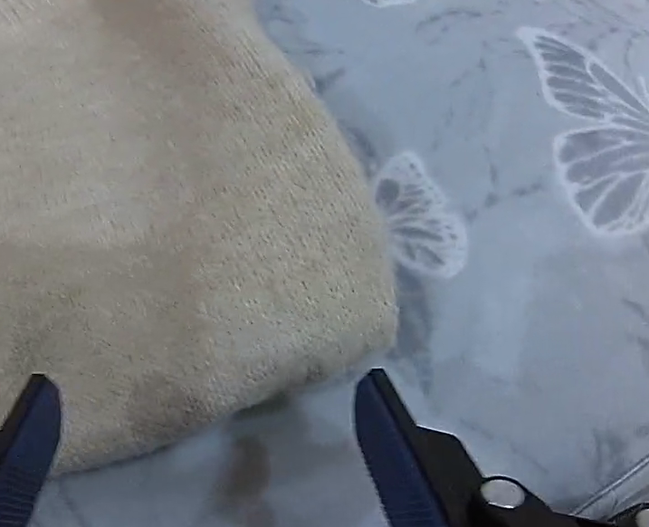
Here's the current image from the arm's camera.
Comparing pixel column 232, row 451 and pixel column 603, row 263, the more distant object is pixel column 603, row 263.
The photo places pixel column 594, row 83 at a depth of 23.9 cm.
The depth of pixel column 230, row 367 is 14.6 cm.
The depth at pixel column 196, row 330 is 14.9 cm.
